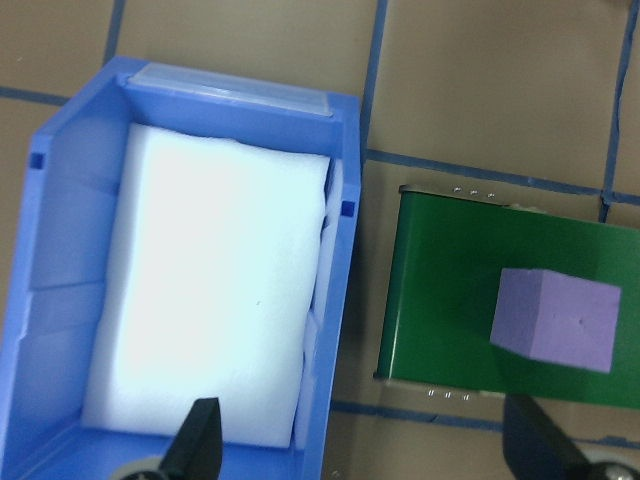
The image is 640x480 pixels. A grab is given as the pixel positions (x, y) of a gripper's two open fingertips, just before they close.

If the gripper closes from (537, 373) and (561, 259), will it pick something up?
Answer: Yes

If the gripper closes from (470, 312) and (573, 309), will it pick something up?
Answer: No

